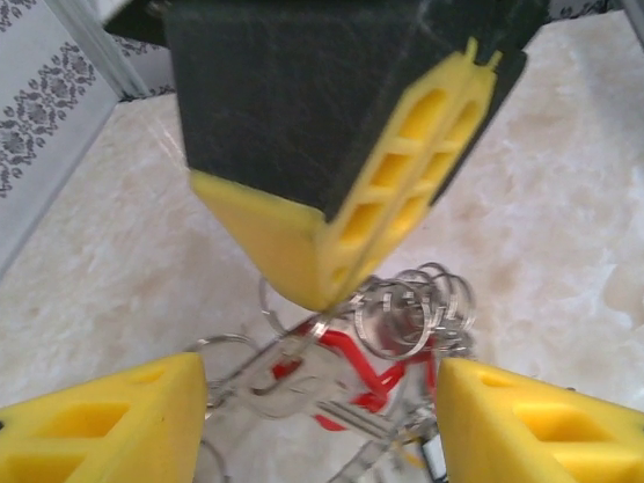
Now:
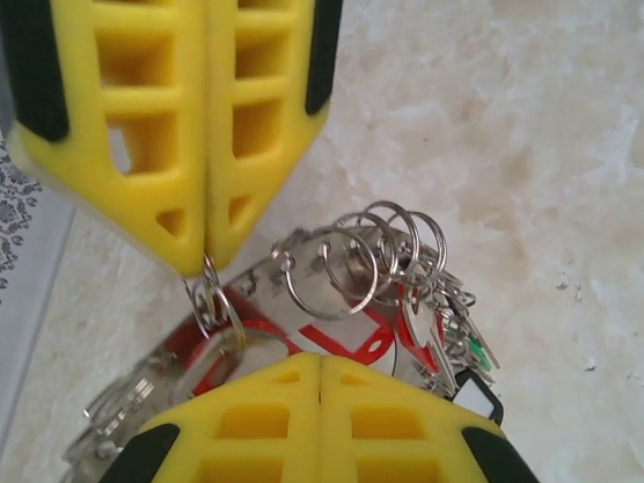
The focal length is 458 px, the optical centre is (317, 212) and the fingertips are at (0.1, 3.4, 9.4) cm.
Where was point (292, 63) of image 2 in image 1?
[440, 173]
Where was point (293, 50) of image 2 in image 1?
[445, 165]
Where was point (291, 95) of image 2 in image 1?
[428, 193]
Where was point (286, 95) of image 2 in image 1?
[427, 193]
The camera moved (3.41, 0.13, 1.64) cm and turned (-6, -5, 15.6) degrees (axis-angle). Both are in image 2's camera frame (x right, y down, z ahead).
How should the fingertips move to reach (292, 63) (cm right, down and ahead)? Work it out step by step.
Match in image 1: (440, 173)
Lens distortion: small
Corrected for the turn = (440, 173) rotated by (6, 5, -15.6) degrees = (464, 84)
Disparity in x = 464 − 292 = 172 px
Pixels from centre = 464 − 317 = 147 px
Depth = (focal length × move right − pixels from centre × move ahead) ÷ disparity = (458 × 3.41 − 147 × 1.64) ÷ 172 = (1561.78 − 241.08) ÷ 172 = 1320.7 ÷ 172 = 7.7 cm
Right of the camera = (x − centre x) × depth ÷ focal length = (292 − 317) × 7.7 ÷ 458 = -0.4 cm
Down from the camera = (y − centre y) × depth ÷ focal length = (63 − 212) × 7.7 ÷ 458 = -2.5 cm
From the fingertips = (right, down, depth) − fingertips = (-0.4, -2.5, 7.7) − (0.1, 3.4, 9.4) = (-0.5, -5.9, -1.7) cm
Between the fingers? no
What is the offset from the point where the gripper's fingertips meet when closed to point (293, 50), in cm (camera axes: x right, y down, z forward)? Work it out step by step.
Match in image 1: (445, 165)
Lens distortion: small
Corrected for the turn = (445, 165) rotated by (6, 5, -15.6) degrees = (467, 74)
Disparity in x = 467 − 293 = 174 px
Pixels from centre = 467 − 317 = 150 px
Depth = (focal length × move right − pixels from centre × move ahead) ÷ disparity = (458 × 3.41 − 150 × 1.64) ÷ 174 = (1561.78 − 246) ÷ 174 = 1315.78 ÷ 174 = 7.6 cm
Right of the camera = (x − centre x) × depth ÷ focal length = (293 − 317) × 7.6 ÷ 458 = -0.4 cm
Down from the camera = (y − centre y) × depth ÷ focal length = (50 − 212) × 7.6 ÷ 458 = -2.7 cm
From the fingertips = (right, down, depth) − fingertips = (-0.4, -2.7, 7.6) − (0.1, 3.4, 9.4) = (-0.5, -6.1, -1.8) cm
Between the fingers? no
